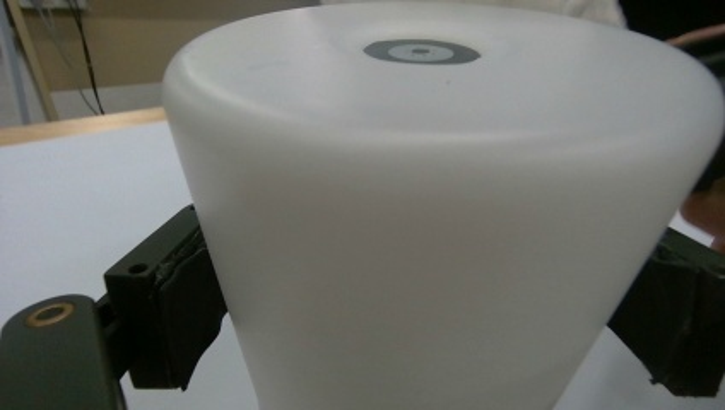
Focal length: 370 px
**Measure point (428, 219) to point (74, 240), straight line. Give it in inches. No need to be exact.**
Looks like 11 in.

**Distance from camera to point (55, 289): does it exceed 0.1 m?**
yes

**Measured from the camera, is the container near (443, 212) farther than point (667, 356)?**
no

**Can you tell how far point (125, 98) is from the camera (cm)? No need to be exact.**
About 140 cm.

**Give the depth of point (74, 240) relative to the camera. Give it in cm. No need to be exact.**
23 cm from the camera.

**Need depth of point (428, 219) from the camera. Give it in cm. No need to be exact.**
Depth: 4 cm.

